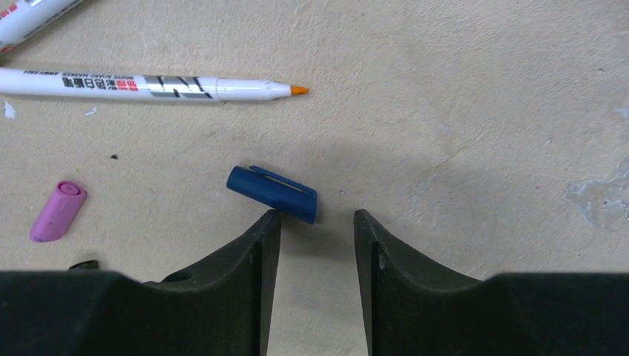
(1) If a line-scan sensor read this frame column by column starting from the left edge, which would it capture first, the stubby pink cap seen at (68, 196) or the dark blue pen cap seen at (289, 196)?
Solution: the stubby pink cap
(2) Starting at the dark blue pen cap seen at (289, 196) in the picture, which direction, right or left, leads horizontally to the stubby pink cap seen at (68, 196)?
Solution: left
